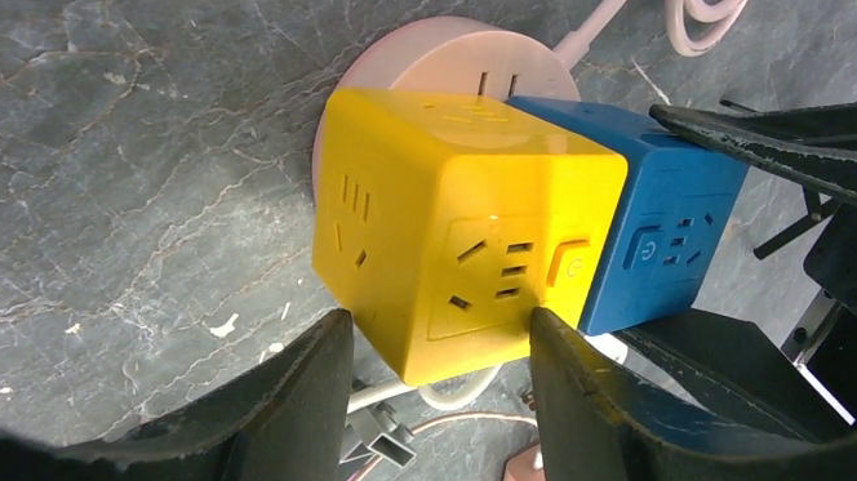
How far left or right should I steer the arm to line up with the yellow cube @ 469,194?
0.7 cm right
